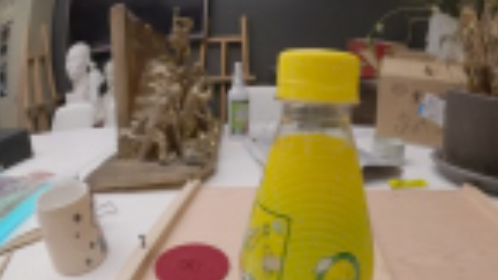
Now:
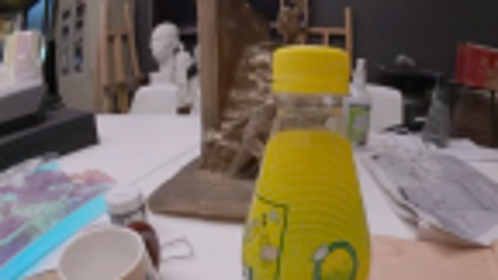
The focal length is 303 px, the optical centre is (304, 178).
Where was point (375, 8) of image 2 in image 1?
[270, 14]
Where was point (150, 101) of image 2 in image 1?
[68, 120]
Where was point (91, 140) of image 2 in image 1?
[26, 154]
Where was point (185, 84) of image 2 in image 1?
[96, 102]
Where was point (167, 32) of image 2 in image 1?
[80, 53]
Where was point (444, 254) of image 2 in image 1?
hidden
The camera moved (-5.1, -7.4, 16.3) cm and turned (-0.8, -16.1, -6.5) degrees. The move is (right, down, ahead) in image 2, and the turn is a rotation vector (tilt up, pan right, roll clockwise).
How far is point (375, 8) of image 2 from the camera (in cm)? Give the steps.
In image 1: (270, 14)
Lens distortion: too large to triangulate
Estimated depth ≈ 205.6 cm
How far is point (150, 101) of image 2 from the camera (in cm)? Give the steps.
In image 1: (68, 120)
Lens distortion: too large to triangulate
Estimated depth ≈ 170.5 cm
